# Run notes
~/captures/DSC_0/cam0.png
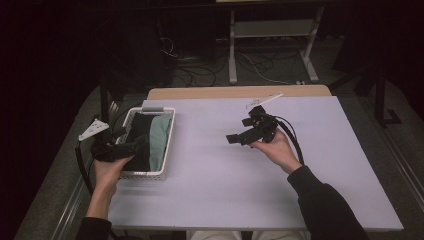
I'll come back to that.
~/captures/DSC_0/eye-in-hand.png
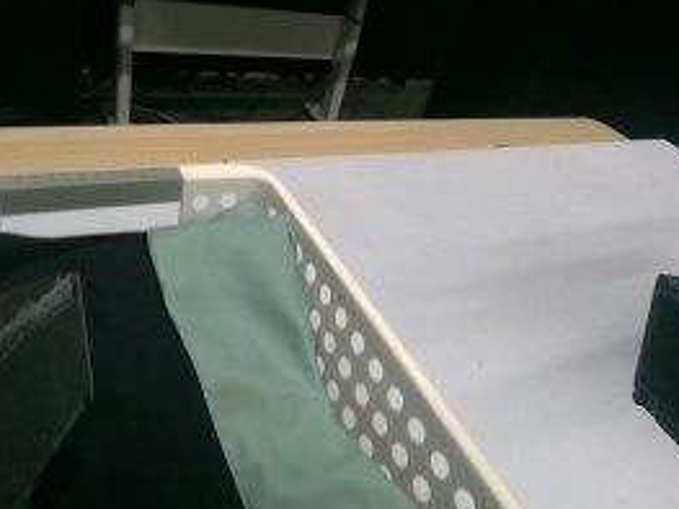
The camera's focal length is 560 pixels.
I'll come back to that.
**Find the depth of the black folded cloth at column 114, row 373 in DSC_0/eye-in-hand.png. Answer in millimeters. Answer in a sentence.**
The z-distance from the camera to the black folded cloth at column 114, row 373 in DSC_0/eye-in-hand.png is 176 millimeters.

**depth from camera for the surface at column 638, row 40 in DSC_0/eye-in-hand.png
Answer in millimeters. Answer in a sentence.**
The distance between the camera and the surface at column 638, row 40 in DSC_0/eye-in-hand.png comes out to 1456 millimeters.

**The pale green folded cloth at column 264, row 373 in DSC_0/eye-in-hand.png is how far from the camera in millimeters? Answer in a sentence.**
The distance between the camera and the pale green folded cloth at column 264, row 373 in DSC_0/eye-in-hand.png comes out to 205 millimeters.

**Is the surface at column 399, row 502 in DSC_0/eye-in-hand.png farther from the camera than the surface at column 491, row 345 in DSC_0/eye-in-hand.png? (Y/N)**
N

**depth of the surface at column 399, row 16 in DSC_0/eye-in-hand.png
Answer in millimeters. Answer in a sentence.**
The camera sees the surface at column 399, row 16 in DSC_0/eye-in-hand.png at a depth of 2390 millimeters.

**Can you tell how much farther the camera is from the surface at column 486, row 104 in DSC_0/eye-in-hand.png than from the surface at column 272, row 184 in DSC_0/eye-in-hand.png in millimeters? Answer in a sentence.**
Taking the surface at column 272, row 184 in DSC_0/eye-in-hand.png as the reference, the surface at column 486, row 104 in DSC_0/eye-in-hand.png is farther away by 1486 millimeters.

